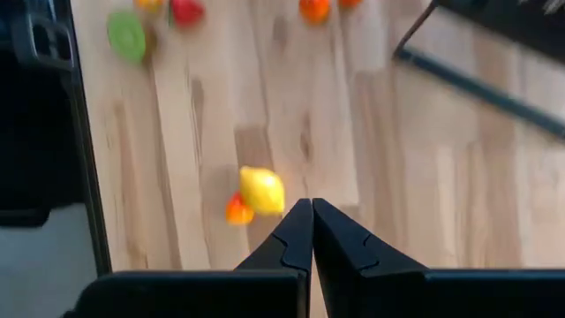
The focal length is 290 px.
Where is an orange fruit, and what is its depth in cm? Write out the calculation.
Location: (240, 213)
Opposite edges: (229, 202), (246, 224)
Size in the image = sqrt((246 - 229)**2 + (224 - 202)**2) = 28 px
Physical size ~ 2.9 cm
Depth = focal length * physical size / size in the image = 290 * 2.9 / 28 = 30.0 cm
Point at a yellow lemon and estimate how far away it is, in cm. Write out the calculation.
Location: (261, 188)
Opposite edges: (262, 169), (262, 214)
Size in the image = 214 - 169 = 45 px
Physical size ~ 4.7 cm
Depth = focal length * physical size / size in the image = 290 * 4.7 / 45 = 30.3 cm
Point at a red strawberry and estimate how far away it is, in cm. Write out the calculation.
Location: (192, 13)
Opposite edges: (171, 13), (203, 13)
Size in the image = 203 - 171 = 32 px
Physical size ~ 3.4 cm
Depth = focal length * physical size / size in the image = 290 * 3.4 / 32 = 30.8 cm
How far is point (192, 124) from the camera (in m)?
0.337
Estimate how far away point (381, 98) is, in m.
0.308
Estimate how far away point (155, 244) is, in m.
0.354
